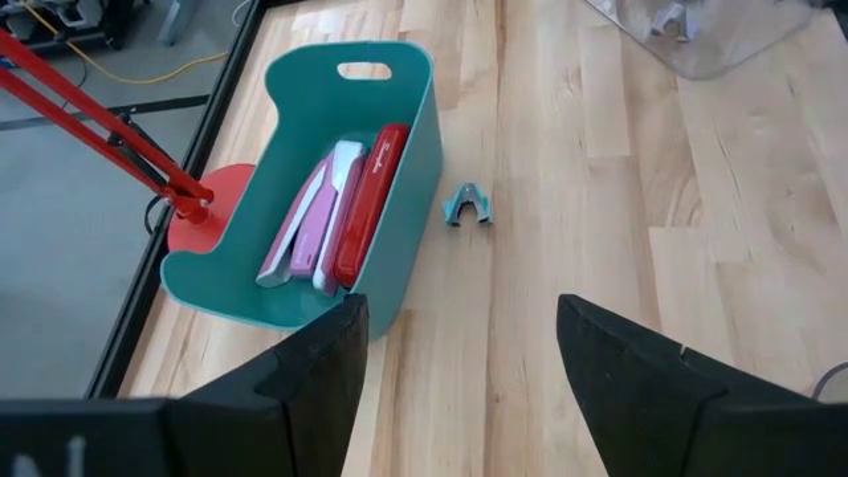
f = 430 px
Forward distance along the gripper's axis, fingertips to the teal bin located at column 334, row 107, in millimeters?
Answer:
400 millimeters.
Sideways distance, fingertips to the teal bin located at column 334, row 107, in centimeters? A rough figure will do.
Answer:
Left 11 centimeters.
